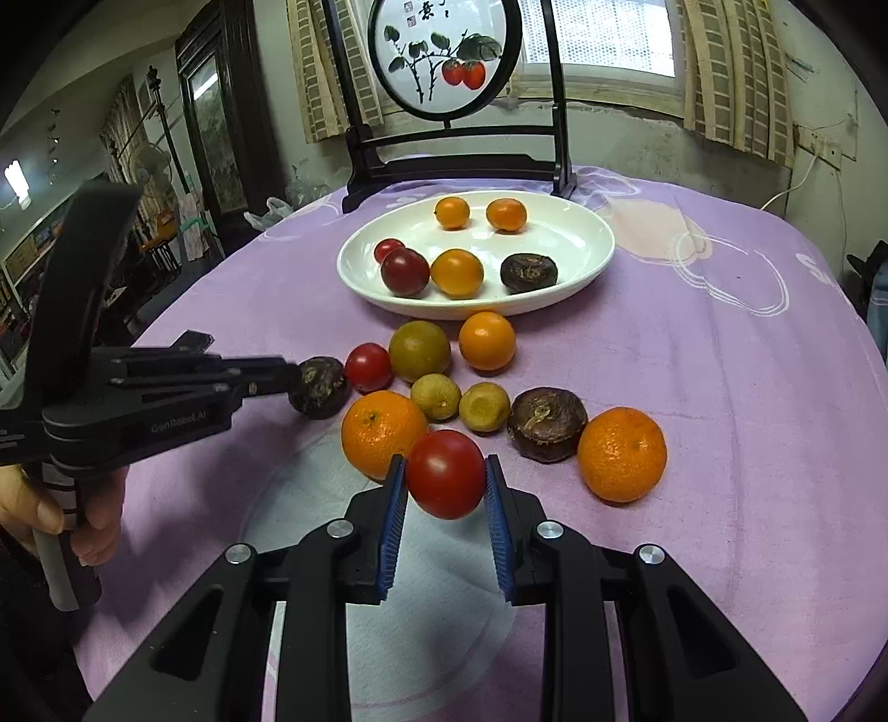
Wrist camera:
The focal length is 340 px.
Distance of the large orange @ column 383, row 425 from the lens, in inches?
6.1 inches
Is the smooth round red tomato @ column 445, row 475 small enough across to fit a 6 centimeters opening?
yes
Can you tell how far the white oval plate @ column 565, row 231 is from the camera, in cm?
31.6 centimeters
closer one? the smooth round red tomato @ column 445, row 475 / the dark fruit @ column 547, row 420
the smooth round red tomato
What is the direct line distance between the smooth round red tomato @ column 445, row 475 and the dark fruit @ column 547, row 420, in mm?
77 millimeters
